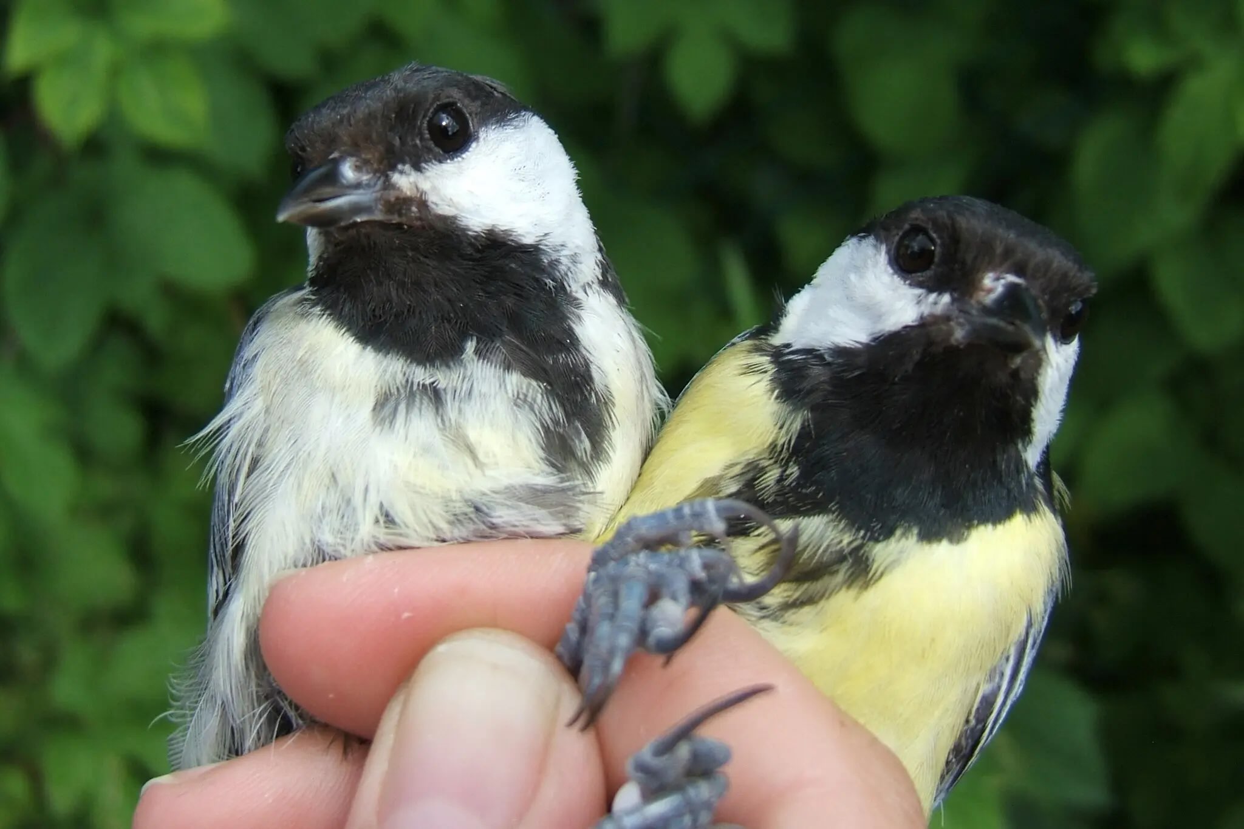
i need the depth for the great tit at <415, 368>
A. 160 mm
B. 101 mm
A
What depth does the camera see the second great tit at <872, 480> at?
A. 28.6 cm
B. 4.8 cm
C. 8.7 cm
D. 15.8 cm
D
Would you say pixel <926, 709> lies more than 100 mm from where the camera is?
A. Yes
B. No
A
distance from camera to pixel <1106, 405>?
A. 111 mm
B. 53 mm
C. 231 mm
C
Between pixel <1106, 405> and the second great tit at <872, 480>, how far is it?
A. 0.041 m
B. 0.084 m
B
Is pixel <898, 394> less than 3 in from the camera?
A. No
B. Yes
A
